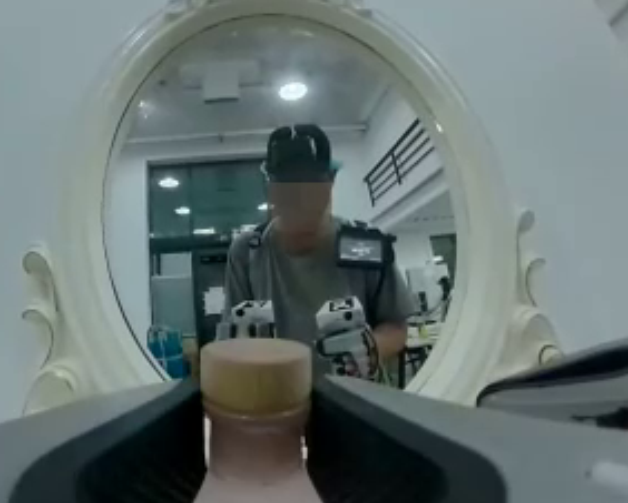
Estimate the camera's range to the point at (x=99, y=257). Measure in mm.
roughly 309 mm
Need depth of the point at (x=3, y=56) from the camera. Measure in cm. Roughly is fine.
roughly 33 cm
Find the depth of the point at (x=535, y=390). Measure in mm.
roughly 149 mm
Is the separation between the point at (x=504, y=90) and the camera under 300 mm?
no
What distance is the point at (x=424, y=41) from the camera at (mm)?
roughly 453 mm
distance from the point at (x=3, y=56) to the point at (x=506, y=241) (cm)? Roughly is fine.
roughly 77 cm
